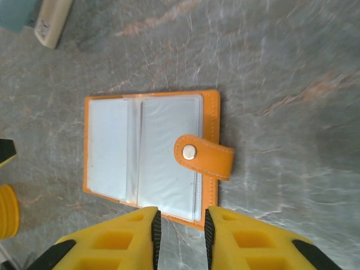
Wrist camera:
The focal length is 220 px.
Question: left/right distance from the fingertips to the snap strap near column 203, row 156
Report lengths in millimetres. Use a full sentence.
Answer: Measured left/right from the fingertips, the snap strap near column 203, row 156 sits 13 mm right.

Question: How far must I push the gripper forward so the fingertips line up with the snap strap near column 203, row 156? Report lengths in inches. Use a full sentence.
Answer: To be level with the snap strap near column 203, row 156, the gripper must still advance 2.0 in.

